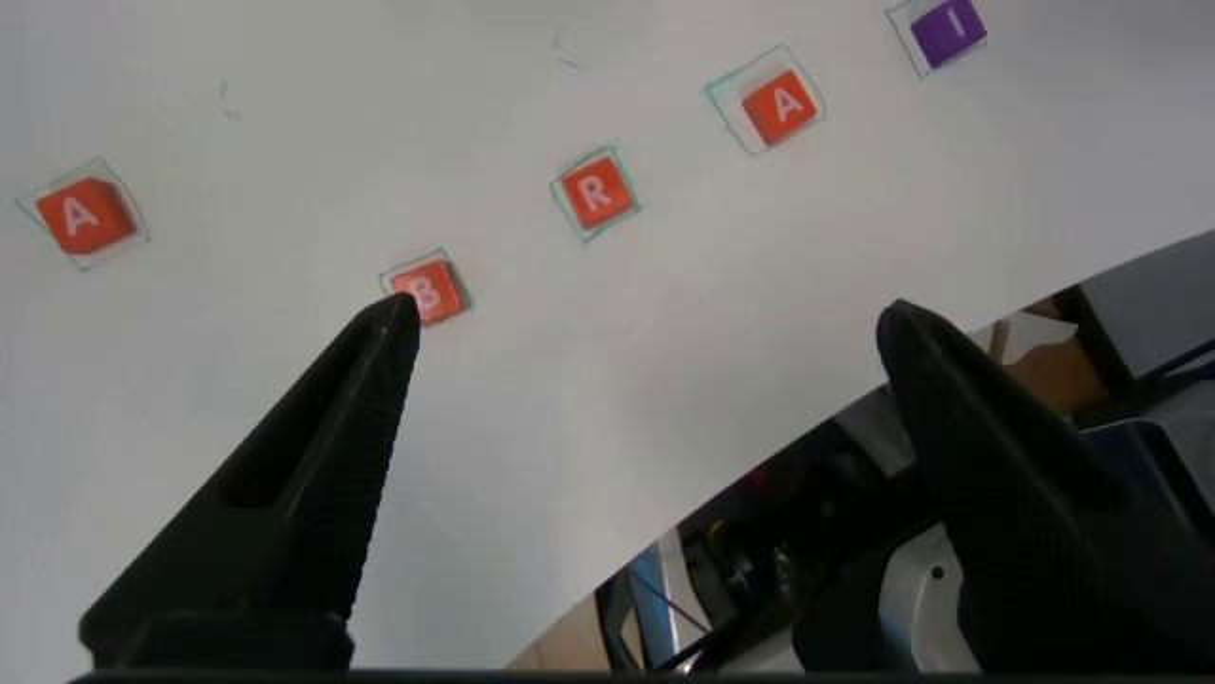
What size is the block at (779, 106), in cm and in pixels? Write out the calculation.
Physical size ≈ 3.3 cm
Edge pixels: (754, 124), (803, 91)
Apparent size = √((803 − 754)² + (124 − 91)²) = 59 px
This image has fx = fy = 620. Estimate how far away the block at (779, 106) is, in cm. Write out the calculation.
Distance = focal length × physical size / apparent size = 620 × 3.3 / 59 = 34.7 cm
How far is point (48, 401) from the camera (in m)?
0.326
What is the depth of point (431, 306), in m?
0.330
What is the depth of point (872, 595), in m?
0.373
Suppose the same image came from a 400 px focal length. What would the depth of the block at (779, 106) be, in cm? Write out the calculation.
Distance = focal length × physical size / apparent size = 400 × 3.3 / 59 = 22.4 cm
